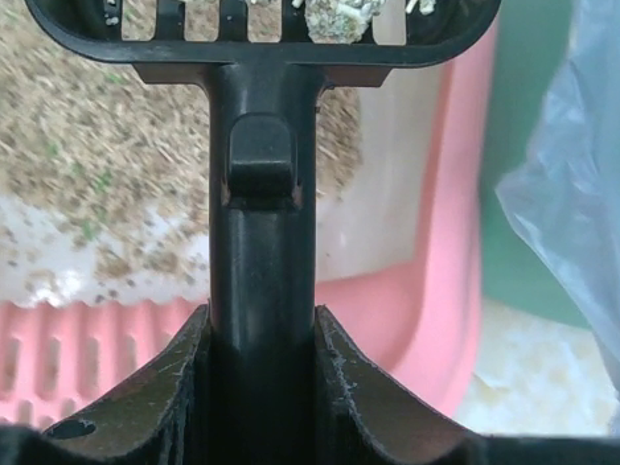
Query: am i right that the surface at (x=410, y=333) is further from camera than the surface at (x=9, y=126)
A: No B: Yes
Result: A
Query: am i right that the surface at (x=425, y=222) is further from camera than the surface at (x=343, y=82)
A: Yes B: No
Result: A
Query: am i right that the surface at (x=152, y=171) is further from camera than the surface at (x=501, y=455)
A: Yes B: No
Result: A
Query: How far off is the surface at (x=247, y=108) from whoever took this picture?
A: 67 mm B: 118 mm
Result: B
